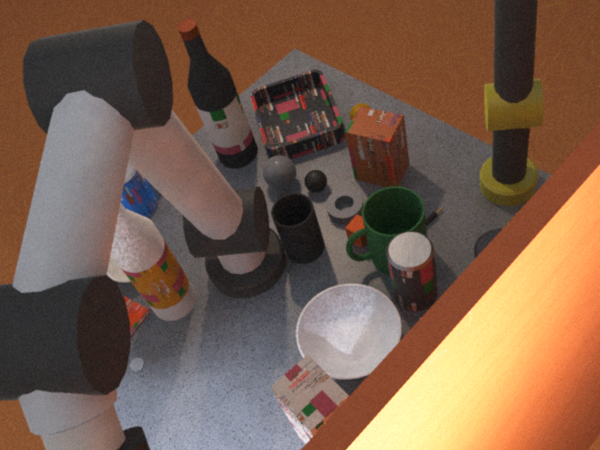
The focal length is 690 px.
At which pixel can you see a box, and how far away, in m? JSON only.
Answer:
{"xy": [308, 397], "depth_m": 0.801}

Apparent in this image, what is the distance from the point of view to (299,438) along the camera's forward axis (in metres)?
0.965

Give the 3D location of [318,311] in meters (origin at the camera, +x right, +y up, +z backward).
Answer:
(0.028, -0.130, -1.049)

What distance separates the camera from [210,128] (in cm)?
120.9

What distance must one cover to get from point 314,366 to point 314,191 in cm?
43.7

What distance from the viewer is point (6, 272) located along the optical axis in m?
2.098

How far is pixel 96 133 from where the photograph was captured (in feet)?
2.010

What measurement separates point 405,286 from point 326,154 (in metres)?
0.363

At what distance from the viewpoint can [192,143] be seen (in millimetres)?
803

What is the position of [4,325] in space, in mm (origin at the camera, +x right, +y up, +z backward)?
(-236, -80, -546)

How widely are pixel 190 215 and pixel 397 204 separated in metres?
0.339

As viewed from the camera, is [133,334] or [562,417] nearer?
[562,417]

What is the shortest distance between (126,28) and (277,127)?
2.318 ft

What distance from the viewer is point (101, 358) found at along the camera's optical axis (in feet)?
1.866

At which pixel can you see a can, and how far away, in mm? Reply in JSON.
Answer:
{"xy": [412, 270], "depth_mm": 949}

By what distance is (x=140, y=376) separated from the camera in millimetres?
1072

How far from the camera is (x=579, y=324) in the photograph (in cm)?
71.2

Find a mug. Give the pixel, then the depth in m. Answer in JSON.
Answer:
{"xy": [302, 236], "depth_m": 1.073}

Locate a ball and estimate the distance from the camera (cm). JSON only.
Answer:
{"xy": [315, 181], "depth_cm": 118.5}

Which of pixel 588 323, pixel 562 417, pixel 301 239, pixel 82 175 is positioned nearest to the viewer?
pixel 82 175
